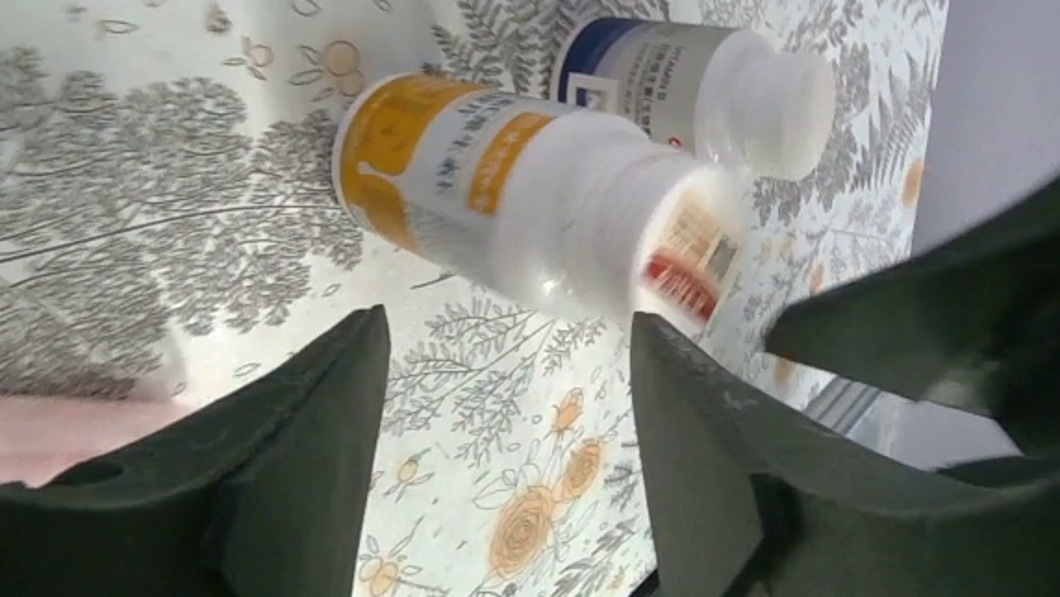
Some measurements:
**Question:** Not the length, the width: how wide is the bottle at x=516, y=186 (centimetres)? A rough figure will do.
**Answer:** roughly 5 cm

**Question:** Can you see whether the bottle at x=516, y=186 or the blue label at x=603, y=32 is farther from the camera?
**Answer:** the blue label

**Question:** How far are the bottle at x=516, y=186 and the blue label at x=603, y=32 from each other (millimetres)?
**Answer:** roughly 117 mm

